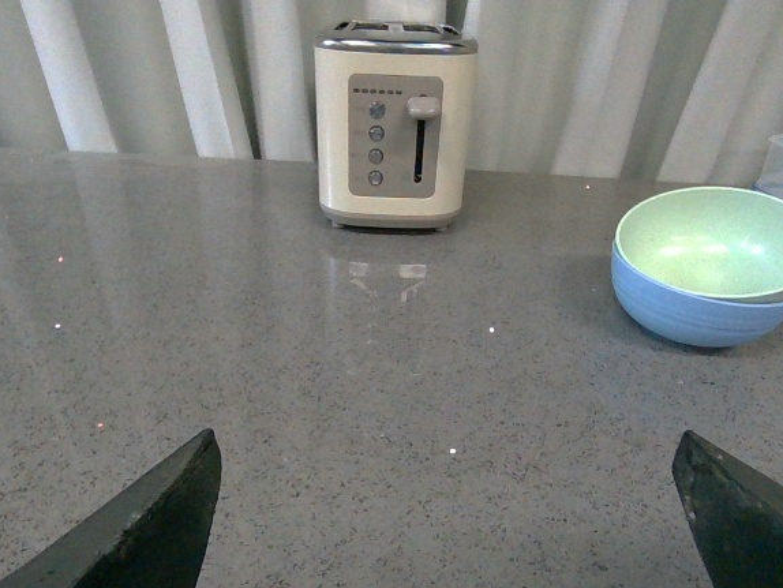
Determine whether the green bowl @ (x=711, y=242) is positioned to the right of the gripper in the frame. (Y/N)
Y.
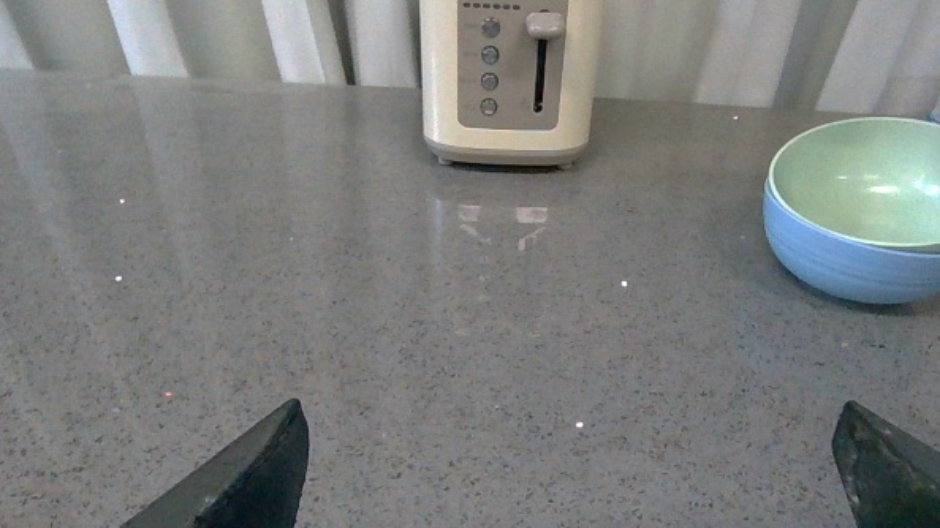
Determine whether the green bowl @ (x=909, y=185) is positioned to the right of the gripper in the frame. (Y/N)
Y.
